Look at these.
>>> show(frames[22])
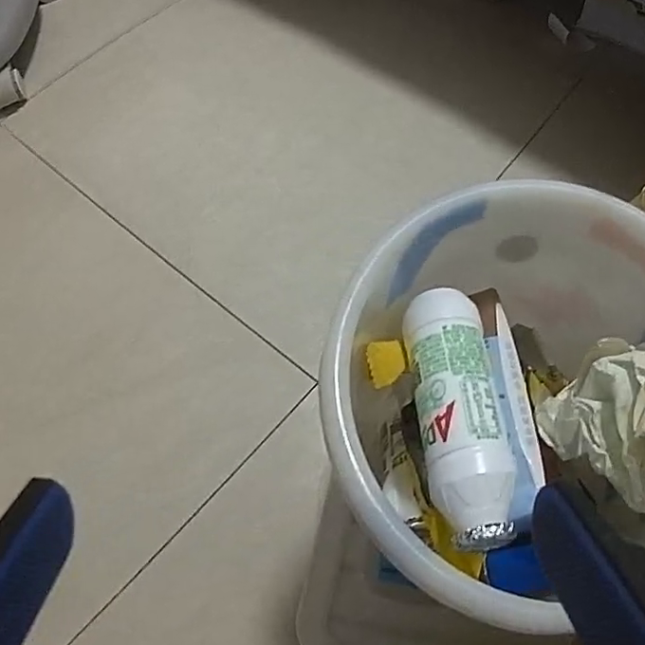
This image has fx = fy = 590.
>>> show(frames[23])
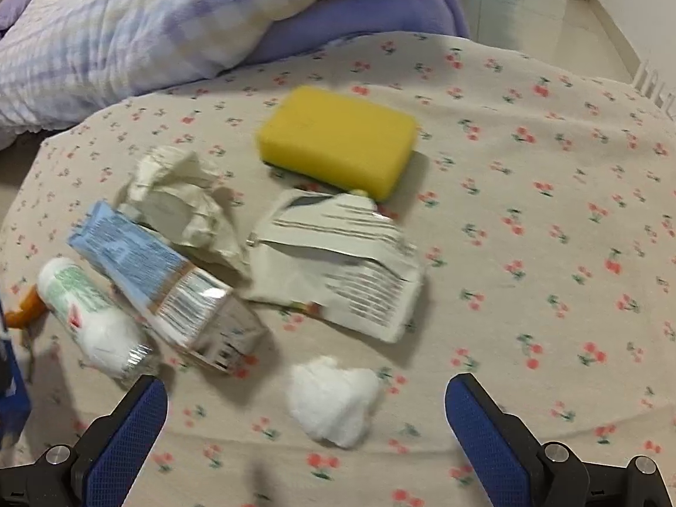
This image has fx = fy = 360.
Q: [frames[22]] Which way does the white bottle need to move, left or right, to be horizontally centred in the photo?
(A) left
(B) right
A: A
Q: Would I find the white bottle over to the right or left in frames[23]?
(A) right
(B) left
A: B
